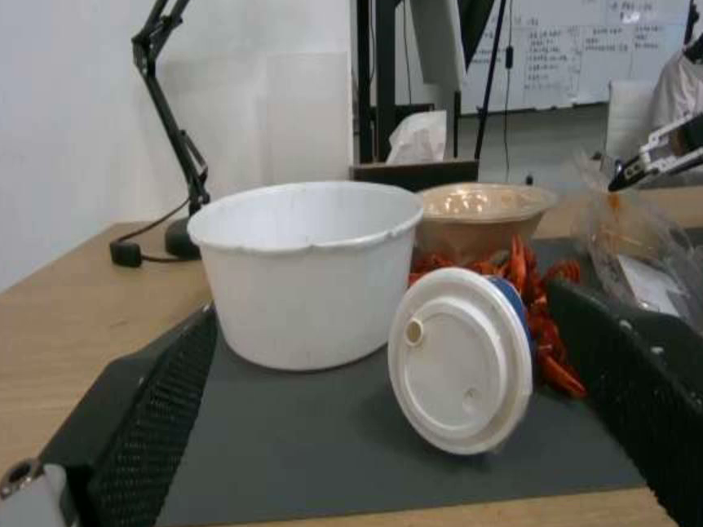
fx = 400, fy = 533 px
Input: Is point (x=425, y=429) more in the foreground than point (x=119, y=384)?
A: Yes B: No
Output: B: No
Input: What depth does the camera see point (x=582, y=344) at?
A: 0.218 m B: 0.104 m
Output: B: 0.104 m
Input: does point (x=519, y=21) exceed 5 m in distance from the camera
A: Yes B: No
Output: B: No
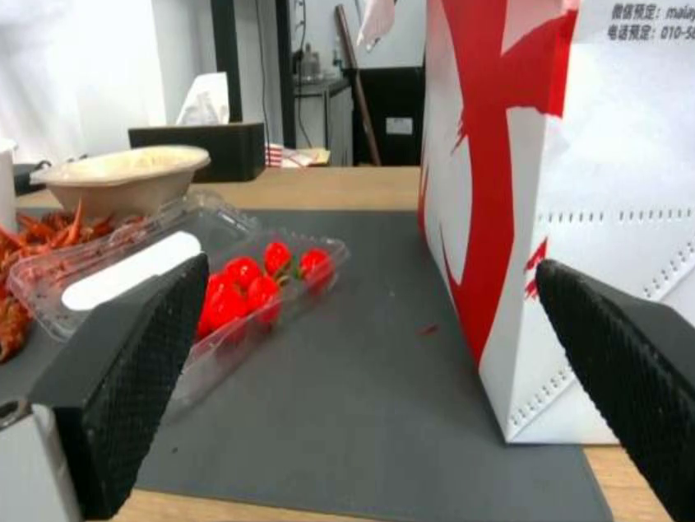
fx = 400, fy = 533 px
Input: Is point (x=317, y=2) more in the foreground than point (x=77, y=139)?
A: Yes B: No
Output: B: No
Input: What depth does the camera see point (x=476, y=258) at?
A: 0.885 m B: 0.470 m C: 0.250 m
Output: C: 0.250 m
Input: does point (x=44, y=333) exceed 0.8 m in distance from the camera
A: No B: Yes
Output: A: No
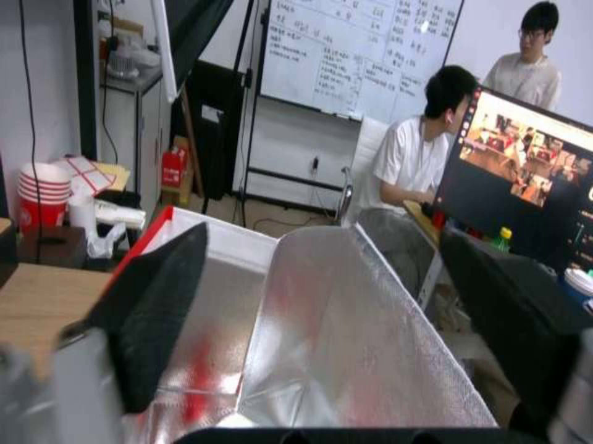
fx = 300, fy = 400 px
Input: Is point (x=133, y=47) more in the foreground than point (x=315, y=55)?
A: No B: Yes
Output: B: Yes
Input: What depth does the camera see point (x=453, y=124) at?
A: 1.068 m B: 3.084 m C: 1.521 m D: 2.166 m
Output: C: 1.521 m
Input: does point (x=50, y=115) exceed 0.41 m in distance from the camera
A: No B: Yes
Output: B: Yes
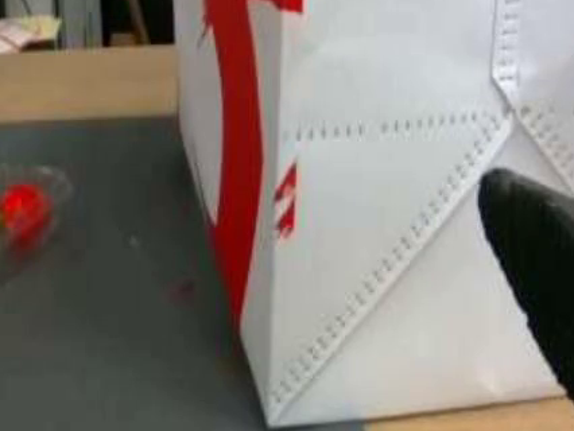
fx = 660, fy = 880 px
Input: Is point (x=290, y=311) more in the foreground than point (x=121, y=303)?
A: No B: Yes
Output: B: Yes
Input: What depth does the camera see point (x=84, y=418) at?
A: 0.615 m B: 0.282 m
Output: B: 0.282 m
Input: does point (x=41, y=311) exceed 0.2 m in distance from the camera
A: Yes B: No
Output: A: Yes
